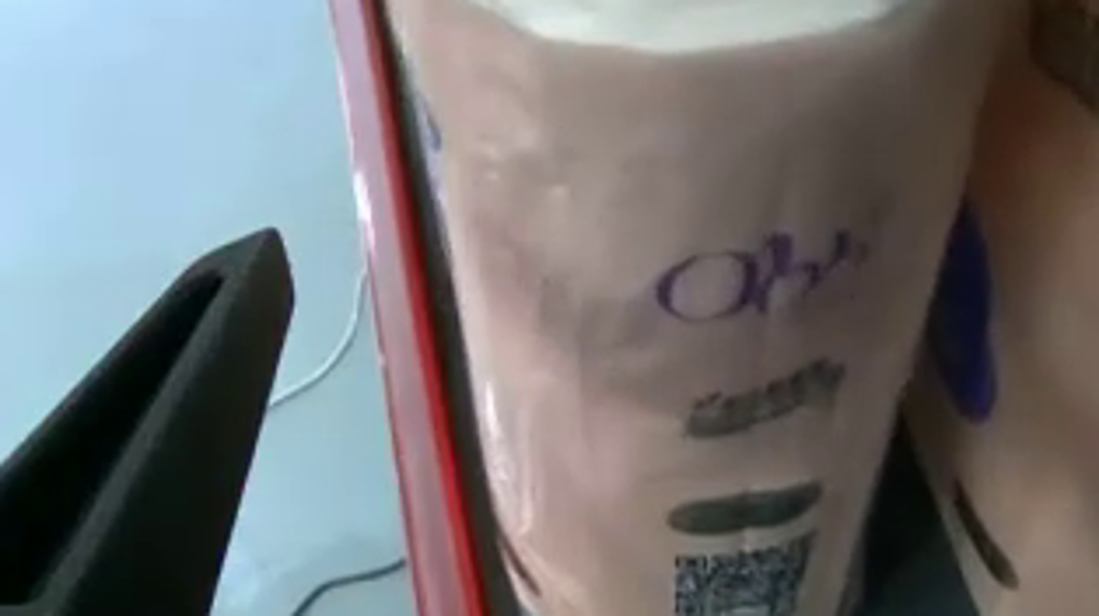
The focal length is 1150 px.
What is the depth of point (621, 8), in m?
0.116
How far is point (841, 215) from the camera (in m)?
0.141
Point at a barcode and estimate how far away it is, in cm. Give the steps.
Location: (743, 586)
Edges: (677, 601), (804, 577)
Span in the image = √((804 − 677)² + (601 − 577)²) = 129 px
Actual span ≈ 2.5 cm
Depth = focal length × actual span ÷ span in the image = 1150 × 2.5 ÷ 129 = 22.3 cm
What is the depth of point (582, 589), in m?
0.226
